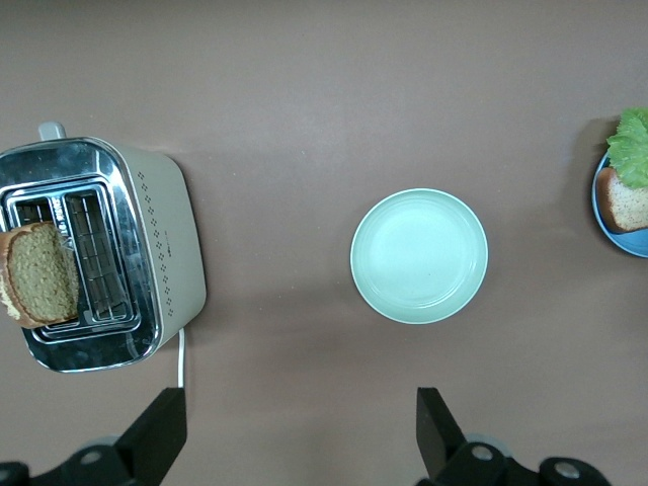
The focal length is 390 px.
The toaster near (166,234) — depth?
46.6 cm
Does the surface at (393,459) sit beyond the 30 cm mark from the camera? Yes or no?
yes
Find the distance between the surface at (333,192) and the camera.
57.9 cm
